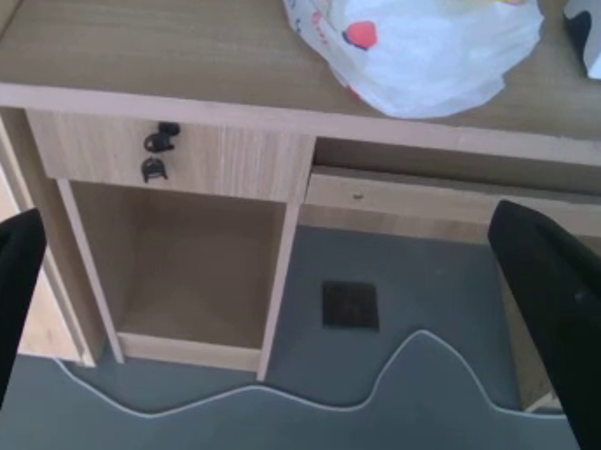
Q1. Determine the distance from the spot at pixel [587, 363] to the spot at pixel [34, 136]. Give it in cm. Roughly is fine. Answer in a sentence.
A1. A string stretched from the spot at pixel [587, 363] to the spot at pixel [34, 136] would measure 57 cm.

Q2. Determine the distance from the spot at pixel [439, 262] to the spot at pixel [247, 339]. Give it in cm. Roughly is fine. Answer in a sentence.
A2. A string stretched from the spot at pixel [439, 262] to the spot at pixel [247, 339] would measure 49 cm.

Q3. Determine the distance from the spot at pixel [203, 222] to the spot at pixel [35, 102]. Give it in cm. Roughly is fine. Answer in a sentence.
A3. A string stretched from the spot at pixel [203, 222] to the spot at pixel [35, 102] would measure 61 cm.

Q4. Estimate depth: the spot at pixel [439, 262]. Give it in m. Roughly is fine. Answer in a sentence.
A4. The z-distance from the camera to the spot at pixel [439, 262] is 1.28 m.

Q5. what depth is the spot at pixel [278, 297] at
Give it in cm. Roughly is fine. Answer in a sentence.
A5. Relative to the camera, the spot at pixel [278, 297] sits at a depth of 82 cm.

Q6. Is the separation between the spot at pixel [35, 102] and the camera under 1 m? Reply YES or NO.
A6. YES

